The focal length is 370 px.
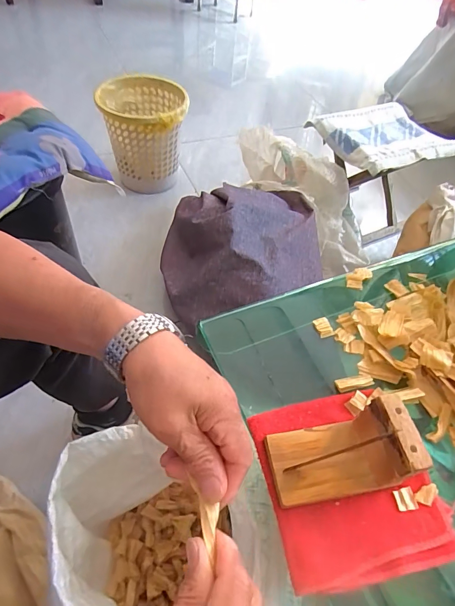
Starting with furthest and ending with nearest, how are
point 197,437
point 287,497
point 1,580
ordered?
point 1,580 > point 287,497 > point 197,437

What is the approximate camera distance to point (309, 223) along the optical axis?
87.7 cm

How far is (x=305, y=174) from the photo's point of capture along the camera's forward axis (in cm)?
105.4

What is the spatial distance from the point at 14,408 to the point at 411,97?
1916mm

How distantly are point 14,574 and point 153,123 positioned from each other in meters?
0.976

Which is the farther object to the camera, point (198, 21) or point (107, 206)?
point (198, 21)

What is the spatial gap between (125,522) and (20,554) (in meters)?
0.177

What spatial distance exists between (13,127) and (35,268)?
0.508m

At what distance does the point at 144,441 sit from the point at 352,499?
0.941 feet

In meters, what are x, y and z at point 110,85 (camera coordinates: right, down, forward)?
(-0.328, -0.610, 1.044)

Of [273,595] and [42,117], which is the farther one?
[42,117]

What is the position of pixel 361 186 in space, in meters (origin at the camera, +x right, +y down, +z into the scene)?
(0.471, -0.410, 1.304)

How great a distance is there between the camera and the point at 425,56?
5.643ft

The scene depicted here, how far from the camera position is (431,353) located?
40.8 centimetres

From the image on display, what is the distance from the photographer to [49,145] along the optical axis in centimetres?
62.6

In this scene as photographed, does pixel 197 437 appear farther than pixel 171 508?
No

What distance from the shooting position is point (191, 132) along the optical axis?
1392 millimetres

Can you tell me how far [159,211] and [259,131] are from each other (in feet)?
1.232

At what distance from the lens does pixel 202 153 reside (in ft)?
4.500

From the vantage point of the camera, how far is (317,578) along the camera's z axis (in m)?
0.295

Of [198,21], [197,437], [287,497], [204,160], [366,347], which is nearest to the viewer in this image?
[197,437]

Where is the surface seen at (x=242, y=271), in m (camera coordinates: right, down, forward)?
(0.031, -0.066, 0.774)

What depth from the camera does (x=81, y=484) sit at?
0.510 meters
